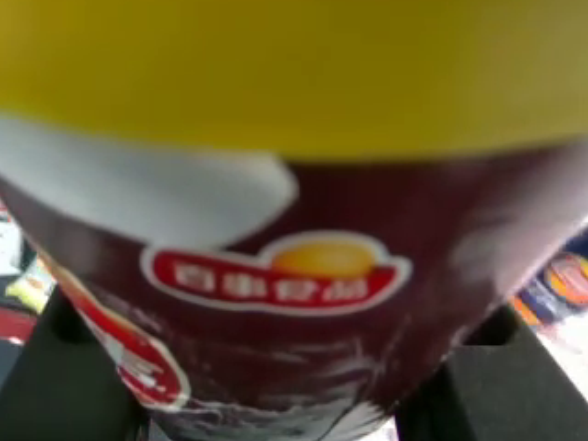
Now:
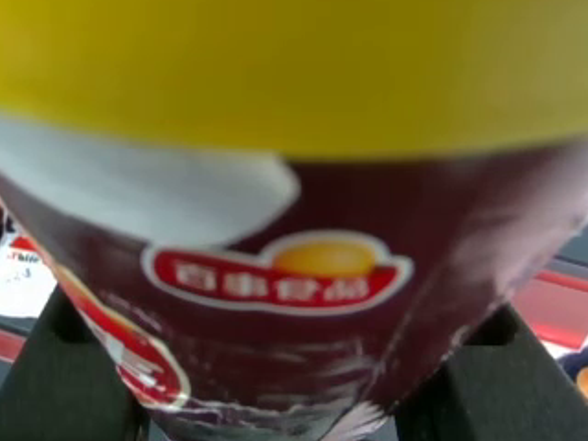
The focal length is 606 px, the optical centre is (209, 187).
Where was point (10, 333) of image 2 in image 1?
out of view
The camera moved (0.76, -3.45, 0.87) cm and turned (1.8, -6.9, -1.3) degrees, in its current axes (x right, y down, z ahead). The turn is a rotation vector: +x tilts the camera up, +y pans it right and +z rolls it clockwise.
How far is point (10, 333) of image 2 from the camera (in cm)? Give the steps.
In image 1: out of view, so can't triangulate
Depth ≈ 70.4 cm
